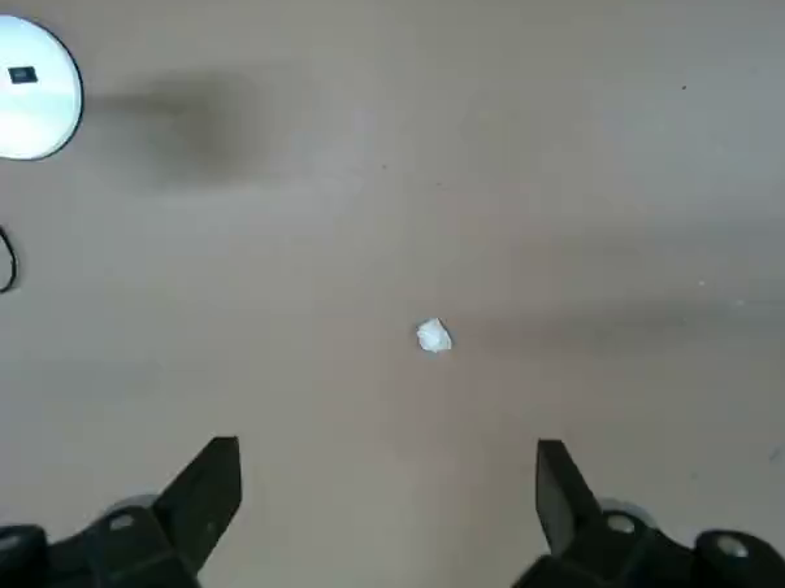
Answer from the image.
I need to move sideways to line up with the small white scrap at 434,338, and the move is 0.8 inches right.
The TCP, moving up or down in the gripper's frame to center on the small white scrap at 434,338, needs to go 2.1 inches down.
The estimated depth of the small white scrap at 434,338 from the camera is 20.6 inches.
